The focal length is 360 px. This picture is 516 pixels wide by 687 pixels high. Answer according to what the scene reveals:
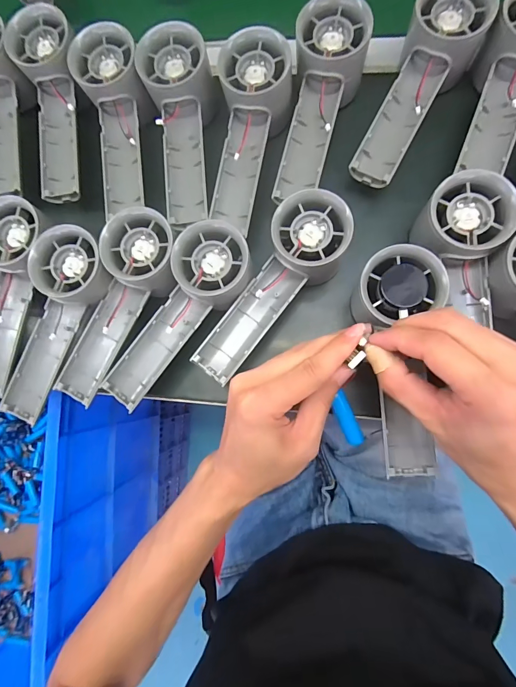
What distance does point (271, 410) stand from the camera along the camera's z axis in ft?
0.714

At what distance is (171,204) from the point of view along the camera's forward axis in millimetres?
297

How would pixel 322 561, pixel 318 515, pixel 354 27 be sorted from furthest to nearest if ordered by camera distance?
pixel 318 515
pixel 322 561
pixel 354 27

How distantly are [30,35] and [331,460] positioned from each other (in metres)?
0.505

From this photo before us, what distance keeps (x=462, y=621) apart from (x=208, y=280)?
36.4cm

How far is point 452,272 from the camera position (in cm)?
27.3

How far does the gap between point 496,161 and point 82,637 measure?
49.5 cm

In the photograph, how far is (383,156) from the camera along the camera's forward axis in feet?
0.942

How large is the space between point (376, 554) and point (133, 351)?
1.011 ft

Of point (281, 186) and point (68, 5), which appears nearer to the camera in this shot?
point (281, 186)

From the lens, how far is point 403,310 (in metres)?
0.248

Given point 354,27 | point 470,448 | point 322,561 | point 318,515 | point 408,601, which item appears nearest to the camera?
point 470,448

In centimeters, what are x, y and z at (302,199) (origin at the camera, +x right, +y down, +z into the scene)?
(3.3, -10.6, 26.1)

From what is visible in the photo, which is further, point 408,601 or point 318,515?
point 318,515

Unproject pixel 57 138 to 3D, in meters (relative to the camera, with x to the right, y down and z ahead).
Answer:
(-0.183, -0.188, 0.325)

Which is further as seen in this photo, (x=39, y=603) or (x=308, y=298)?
(x=39, y=603)

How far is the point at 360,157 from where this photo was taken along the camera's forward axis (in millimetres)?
290

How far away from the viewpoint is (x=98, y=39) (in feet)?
0.967

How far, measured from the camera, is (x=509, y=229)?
24.2 centimetres

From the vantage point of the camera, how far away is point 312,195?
0.260m

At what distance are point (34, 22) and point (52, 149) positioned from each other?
9.8 cm

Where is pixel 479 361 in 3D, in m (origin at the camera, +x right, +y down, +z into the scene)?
(0.115, 0.009, 0.184)

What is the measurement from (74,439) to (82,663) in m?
0.257
